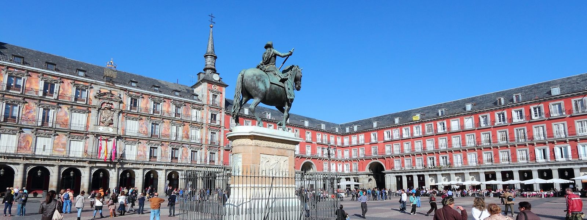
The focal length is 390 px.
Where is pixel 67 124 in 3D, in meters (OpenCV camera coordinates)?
(-21.51, 1.42, 36.69)

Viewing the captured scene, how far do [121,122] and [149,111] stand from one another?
129 inches

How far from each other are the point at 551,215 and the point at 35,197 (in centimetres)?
3817

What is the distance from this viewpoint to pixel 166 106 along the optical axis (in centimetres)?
4394

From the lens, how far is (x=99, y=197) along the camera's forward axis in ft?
52.7

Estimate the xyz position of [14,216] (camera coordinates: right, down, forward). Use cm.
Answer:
(-1202, 460, 1658)

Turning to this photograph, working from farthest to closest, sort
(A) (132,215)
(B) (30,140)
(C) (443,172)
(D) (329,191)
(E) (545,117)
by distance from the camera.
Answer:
1. (C) (443,172)
2. (E) (545,117)
3. (B) (30,140)
4. (A) (132,215)
5. (D) (329,191)

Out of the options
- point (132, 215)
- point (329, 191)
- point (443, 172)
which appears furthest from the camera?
point (443, 172)

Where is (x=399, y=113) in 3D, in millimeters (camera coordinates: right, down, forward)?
(16726, 607, 60656)

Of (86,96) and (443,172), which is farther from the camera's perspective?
(443,172)

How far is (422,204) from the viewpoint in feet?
95.0

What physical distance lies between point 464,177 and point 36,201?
4493cm

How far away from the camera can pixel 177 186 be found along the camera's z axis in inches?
1790

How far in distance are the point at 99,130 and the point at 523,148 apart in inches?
1796

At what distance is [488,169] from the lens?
45.5 metres

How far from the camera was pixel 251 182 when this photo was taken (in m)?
9.08

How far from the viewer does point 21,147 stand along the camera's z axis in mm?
33812

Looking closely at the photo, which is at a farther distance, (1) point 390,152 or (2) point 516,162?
(1) point 390,152

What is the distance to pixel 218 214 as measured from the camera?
8.41m

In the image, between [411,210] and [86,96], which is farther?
[86,96]

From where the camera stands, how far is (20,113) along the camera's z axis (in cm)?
3441

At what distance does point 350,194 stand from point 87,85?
3246 centimetres

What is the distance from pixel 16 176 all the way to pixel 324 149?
38879 millimetres
